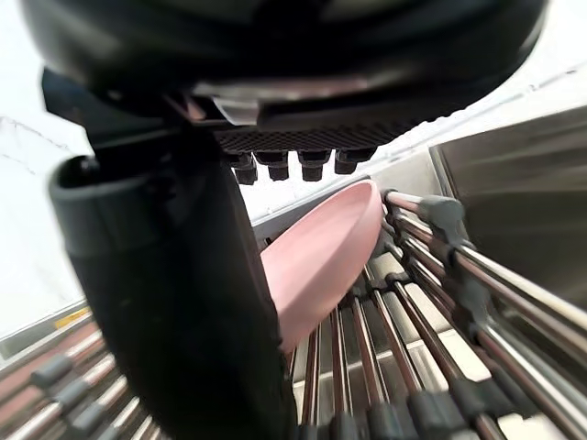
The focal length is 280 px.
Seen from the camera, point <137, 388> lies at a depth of fifty-seven millimetres.
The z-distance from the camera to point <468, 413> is sixty-one millimetres.
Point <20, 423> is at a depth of one hundred fifty-six millimetres.
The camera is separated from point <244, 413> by sixty-seven millimetres.
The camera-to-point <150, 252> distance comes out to fifty millimetres.
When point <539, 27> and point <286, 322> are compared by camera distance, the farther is point <286, 322>.
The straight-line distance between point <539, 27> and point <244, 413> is ninety-eight millimetres.
